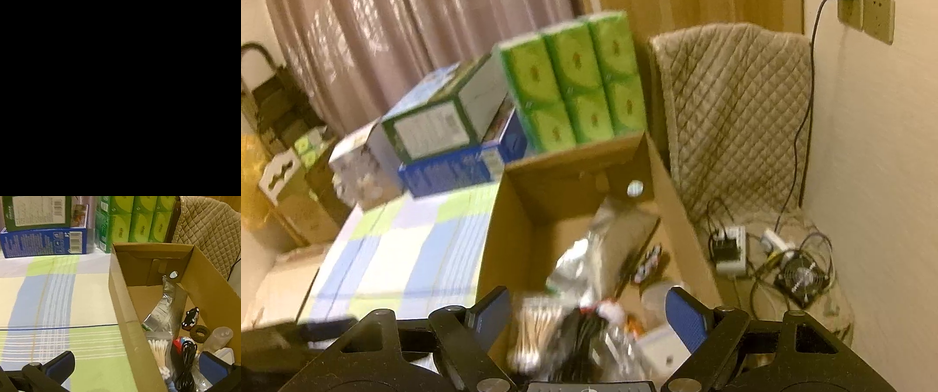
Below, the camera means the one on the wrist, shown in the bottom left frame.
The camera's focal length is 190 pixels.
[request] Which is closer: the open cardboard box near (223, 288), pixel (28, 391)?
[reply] Pixel (28, 391).
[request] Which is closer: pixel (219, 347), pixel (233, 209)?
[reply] Pixel (219, 347).
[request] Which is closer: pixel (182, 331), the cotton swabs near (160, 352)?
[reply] The cotton swabs near (160, 352).
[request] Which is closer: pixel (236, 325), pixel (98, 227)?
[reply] Pixel (236, 325).
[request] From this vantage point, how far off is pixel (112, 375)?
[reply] Roughly 32.2 cm.
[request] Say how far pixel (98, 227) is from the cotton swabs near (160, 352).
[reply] Roughly 43.6 cm.
